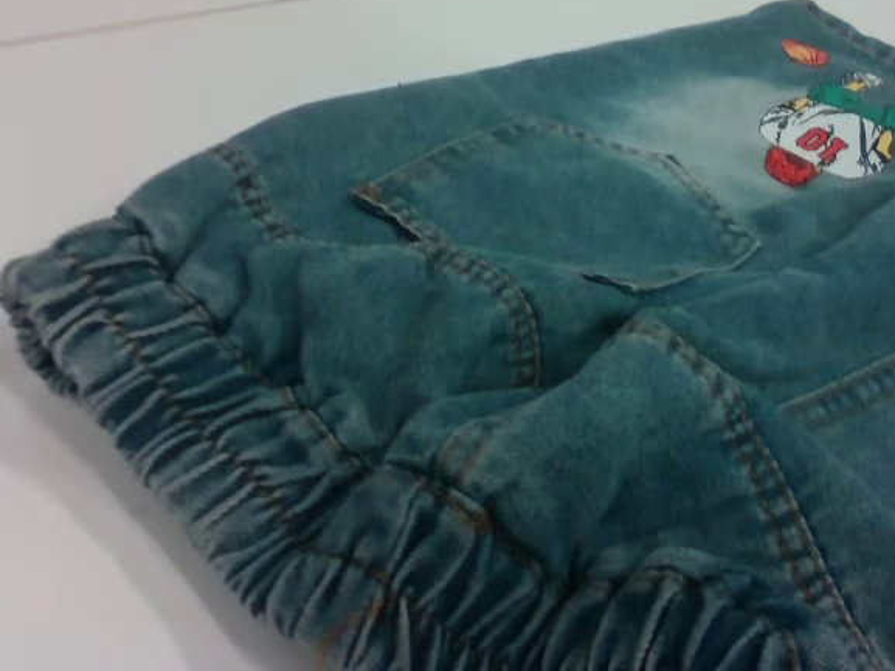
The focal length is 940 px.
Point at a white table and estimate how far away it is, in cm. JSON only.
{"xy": [234, 36], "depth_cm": 42.0}
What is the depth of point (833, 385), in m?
0.31
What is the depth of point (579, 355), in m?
0.30
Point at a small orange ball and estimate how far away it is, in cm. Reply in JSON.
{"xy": [805, 53], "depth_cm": 53.5}
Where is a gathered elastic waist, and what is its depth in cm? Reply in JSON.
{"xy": [234, 487], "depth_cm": 24.3}
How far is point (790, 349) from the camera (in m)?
0.31
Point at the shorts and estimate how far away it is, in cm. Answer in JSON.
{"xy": [621, 347], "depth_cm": 27.9}
